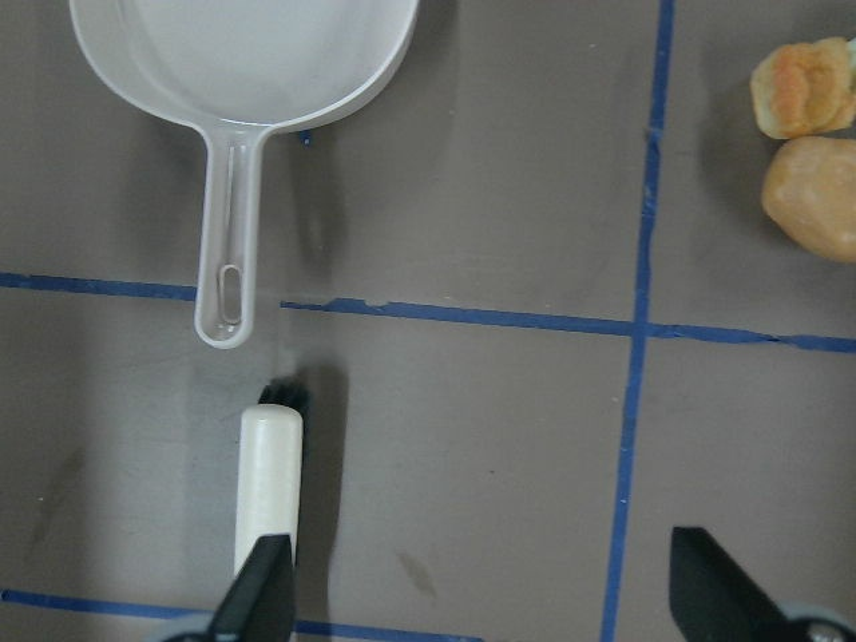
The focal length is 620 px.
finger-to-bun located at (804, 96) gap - 361 mm
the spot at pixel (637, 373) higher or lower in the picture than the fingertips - higher
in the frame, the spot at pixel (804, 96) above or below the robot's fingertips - above
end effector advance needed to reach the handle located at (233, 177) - 221 mm
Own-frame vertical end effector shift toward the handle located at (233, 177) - up
